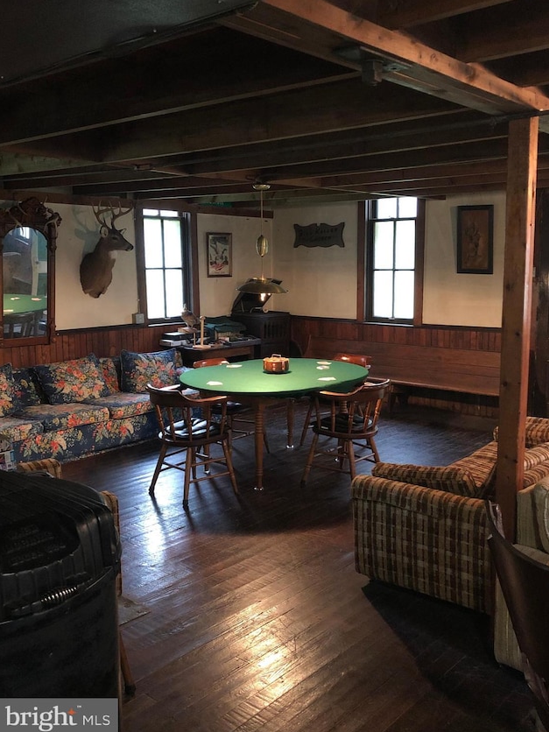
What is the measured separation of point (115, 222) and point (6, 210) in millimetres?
1304

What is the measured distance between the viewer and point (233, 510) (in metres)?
4.84

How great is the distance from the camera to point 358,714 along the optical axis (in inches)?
105

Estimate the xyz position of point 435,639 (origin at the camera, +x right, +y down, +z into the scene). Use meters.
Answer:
(0.76, 1.29, 3.20)

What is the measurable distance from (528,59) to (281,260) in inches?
257

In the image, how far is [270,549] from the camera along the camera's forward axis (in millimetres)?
4194

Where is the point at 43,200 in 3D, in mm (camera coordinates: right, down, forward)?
(-2253, -1618, 6637)

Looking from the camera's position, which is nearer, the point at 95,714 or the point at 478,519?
the point at 95,714

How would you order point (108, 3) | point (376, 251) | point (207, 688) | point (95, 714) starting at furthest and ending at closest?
point (376, 251), point (207, 688), point (95, 714), point (108, 3)

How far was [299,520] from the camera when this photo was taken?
463 centimetres

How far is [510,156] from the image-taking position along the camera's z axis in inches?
116

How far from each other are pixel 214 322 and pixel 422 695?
602 centimetres

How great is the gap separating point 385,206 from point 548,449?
4967 mm

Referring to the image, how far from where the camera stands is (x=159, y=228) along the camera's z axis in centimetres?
787

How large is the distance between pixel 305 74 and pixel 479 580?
2.38 metres

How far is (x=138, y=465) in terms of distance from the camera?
19.5 ft

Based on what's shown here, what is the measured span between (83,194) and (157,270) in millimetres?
1339

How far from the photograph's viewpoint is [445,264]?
7.61 meters

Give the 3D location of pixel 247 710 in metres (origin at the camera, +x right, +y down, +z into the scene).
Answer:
(-0.11, 1.36, 2.69)

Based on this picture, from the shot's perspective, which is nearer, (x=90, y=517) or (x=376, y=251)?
(x=90, y=517)

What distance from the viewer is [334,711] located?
268cm

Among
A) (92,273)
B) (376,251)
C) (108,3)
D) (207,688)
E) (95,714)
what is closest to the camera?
(108,3)

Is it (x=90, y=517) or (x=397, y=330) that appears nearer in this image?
(x=90, y=517)
